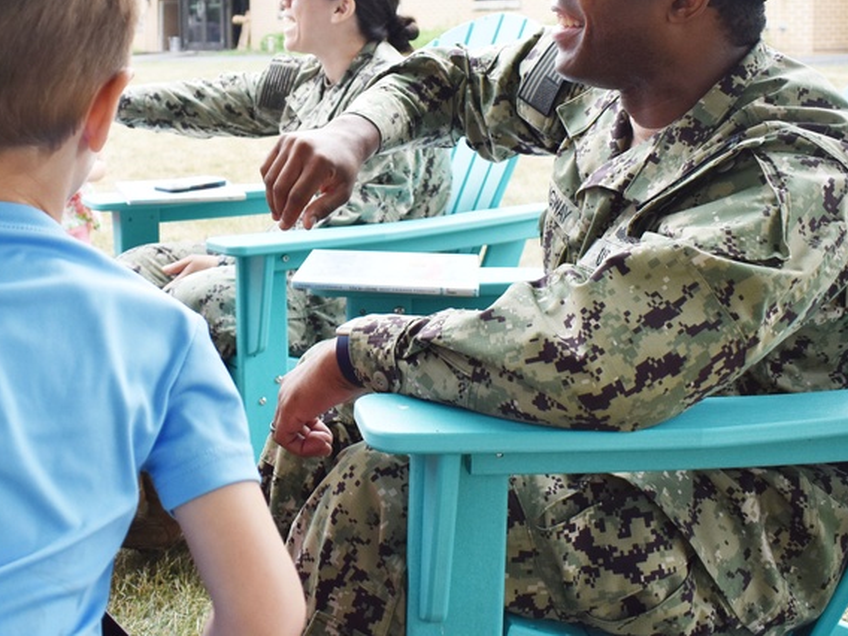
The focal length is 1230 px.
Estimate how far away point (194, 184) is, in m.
3.23
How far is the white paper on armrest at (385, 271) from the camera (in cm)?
197.9
